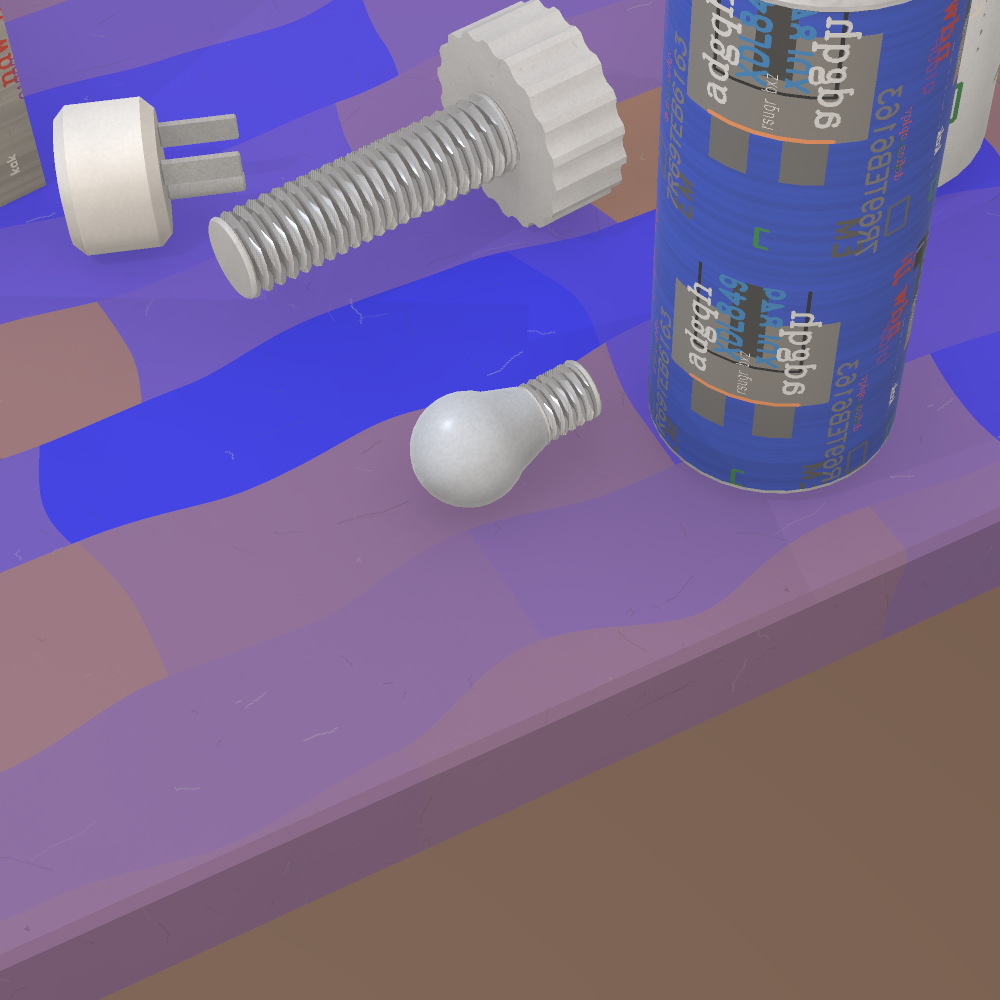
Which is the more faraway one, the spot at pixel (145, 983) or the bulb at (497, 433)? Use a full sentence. Between the spot at pixel (145, 983) and the bulb at (497, 433), the object deeper in the scene is the spot at pixel (145, 983).
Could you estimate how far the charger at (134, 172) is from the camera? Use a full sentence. The camera sees the charger at (134, 172) at a depth of 474 mm.
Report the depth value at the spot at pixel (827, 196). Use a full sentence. Along the camera's viewing axis, the spot at pixel (827, 196) is 378 mm out.
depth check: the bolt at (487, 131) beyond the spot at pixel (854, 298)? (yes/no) Yes.
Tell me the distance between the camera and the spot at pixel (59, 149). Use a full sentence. The scene depth at the spot at pixel (59, 149) is 475 mm.
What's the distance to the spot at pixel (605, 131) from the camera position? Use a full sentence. The distance from the camera to the spot at pixel (605, 131) is 473 mm.
